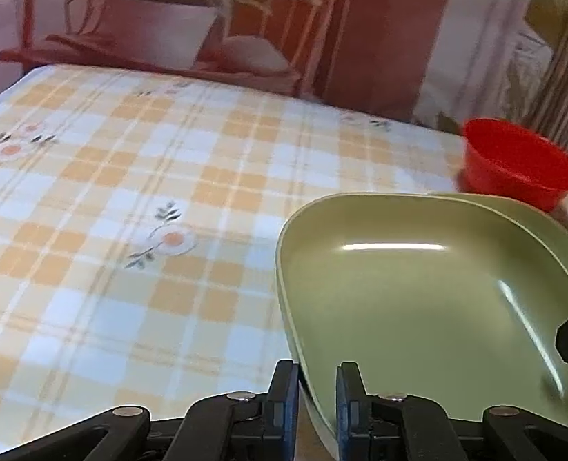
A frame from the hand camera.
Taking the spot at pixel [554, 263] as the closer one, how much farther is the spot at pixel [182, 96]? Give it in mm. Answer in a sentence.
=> The camera's distance to the spot at pixel [182, 96] is greater than its distance to the spot at pixel [554, 263] by 291 mm.
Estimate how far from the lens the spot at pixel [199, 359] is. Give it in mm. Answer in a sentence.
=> Along the camera's viewing axis, the spot at pixel [199, 359] is 274 mm out.
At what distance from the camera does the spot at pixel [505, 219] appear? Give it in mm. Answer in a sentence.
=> In camera coordinates, the spot at pixel [505, 219] has a depth of 241 mm.
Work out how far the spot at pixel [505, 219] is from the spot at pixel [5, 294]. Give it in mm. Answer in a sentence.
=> The 3D distance between the spot at pixel [505, 219] and the spot at pixel [5, 294] comes to 288 mm.
